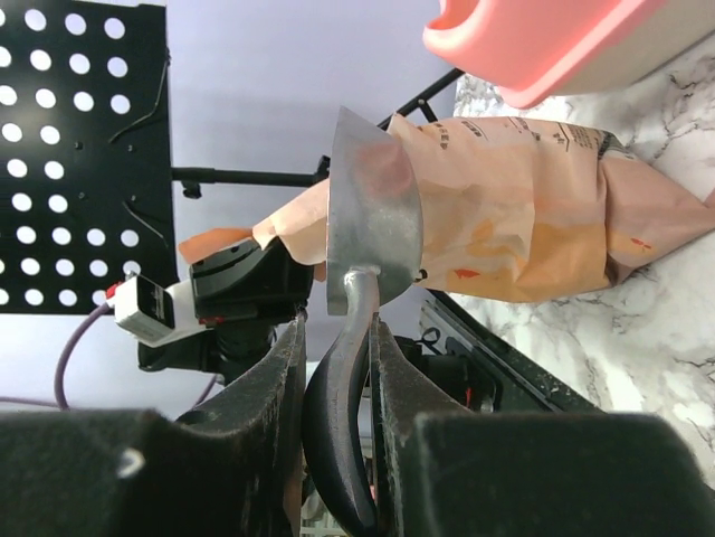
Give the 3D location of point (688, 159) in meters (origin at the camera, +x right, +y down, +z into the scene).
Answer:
(0.209, -0.071, 0.276)

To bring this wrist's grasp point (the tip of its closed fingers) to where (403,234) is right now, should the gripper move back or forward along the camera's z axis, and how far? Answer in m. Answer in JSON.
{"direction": "forward", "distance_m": 0.027}

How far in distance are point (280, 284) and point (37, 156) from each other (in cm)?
40.6

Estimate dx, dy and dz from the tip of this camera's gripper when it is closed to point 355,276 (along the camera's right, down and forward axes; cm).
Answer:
(0.4, -1.7, 1.9)

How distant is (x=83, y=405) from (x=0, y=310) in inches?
13.40

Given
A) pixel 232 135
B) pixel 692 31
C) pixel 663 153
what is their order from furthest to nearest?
pixel 232 135 > pixel 663 153 > pixel 692 31

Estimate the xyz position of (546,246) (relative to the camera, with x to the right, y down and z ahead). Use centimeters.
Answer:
(12.4, -1.6, 29.1)

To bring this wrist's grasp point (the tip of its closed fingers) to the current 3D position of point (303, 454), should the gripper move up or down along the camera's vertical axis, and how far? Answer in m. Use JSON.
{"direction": "down", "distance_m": 0.030}

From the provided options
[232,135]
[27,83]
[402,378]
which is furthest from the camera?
[232,135]

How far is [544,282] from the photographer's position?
12.01 inches

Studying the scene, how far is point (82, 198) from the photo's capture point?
561 mm

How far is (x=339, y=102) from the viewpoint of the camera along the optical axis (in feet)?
2.651

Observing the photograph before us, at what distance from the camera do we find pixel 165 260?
0.586 m

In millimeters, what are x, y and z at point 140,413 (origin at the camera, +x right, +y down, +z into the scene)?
(-21, 14, 42)

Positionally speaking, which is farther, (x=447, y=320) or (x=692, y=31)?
(x=447, y=320)

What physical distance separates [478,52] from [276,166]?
0.589 m

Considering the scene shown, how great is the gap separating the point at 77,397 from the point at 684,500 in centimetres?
102.9

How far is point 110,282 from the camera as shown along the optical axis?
1.949 feet

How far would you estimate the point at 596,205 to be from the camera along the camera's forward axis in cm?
28.6

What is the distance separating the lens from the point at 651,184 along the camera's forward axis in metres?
0.280

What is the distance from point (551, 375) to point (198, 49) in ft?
2.503

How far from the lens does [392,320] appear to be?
89.7 cm

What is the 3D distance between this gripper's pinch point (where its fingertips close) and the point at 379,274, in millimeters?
34

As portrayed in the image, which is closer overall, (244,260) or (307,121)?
(244,260)

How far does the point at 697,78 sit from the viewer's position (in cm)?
27.6

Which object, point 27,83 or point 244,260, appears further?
point 27,83
